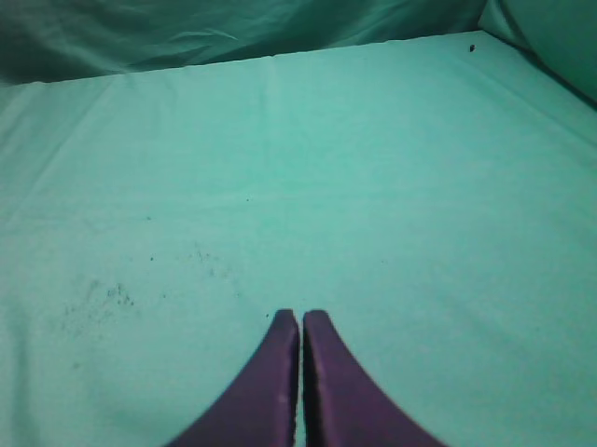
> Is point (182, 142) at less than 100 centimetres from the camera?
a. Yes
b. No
a. Yes
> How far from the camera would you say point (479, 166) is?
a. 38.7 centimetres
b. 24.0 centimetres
a. 38.7 centimetres
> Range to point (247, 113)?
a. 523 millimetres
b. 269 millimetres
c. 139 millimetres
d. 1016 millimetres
a. 523 millimetres
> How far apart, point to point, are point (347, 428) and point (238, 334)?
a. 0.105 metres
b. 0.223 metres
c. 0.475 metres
b. 0.223 metres
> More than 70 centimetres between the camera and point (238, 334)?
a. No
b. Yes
a. No
